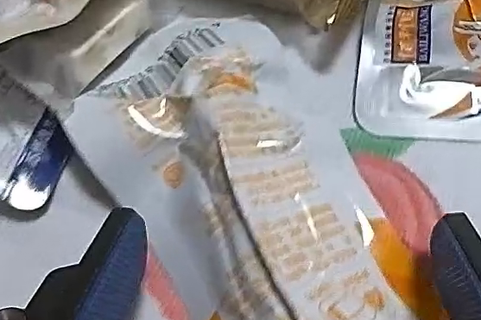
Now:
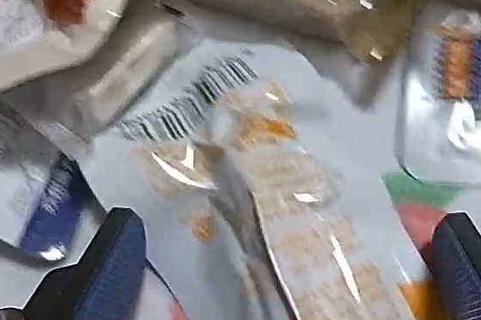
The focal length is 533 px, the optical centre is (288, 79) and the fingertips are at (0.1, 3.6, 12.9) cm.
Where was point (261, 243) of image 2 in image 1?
[225, 178]
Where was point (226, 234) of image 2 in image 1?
[193, 176]
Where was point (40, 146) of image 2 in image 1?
[25, 107]
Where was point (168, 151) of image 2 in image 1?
[143, 105]
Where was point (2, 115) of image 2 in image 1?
out of view
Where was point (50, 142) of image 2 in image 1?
[35, 99]
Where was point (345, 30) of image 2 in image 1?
[304, 2]
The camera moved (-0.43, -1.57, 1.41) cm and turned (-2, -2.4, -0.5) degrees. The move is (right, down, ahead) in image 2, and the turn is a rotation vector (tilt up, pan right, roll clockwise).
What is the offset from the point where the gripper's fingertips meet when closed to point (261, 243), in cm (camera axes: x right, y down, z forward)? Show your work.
In image 1: (225, 178)
Lens distortion: small
With the camera's turn undone = (225, 178) rotated by (2, 2.4, 0.5) degrees = (247, 158)
Parallax in y = 158 - 243 = -85 px
Pixels from centre = 158 - 79 = 79 px
Depth = (focal length * move down - pixels from centre * move ahead) / parallax = (533 * (-1.57) - 79 * 1.41) / (-85) = (-836.81 - 111.39) / (-85) = -948.2 / (-85) = 11.2 cm
Right of the camera: about -0.6 cm
Down from the camera: about 3.6 cm
From the fingertips = (right, down, depth) - fingertips = (-0.6, 3.6, 11.2) - (0.1, 3.6, 12.9) = (-0.7, 0.0, -1.7) cm
Between the fingers? yes
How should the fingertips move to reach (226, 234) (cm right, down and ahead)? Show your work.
In image 1: (193, 176)
Lens distortion: small
With the camera's turn undone = (193, 176) rotated by (2, 2.4, 0.5) degrees = (216, 156)
Parallax in y = 156 - 234 = -78 px
Pixels from centre = 156 - 79 = 77 px
Depth = (focal length * move down - pixels from centre * move ahead) / parallax = (533 * (-1.57) - 77 * 1.41) / (-78) = (-836.81 - 108.57) / (-78) = -945.38 / (-78) = 12.1 cm
Right of the camera = (x - centre x) * depth / focal length = (226 - 288) * 12.1 / 533 = -1.4 cm
Down from the camera = (y - centre y) * depth / focal length = (234 - 79) * 12.1 / 533 = 3.5 cm
From the fingertips = (right, down, depth) - fingertips = (-1.4, 3.5, 12.1) - (0.1, 3.6, 12.9) = (-1.5, -0.1, -0.8) cm
Between the fingers? yes
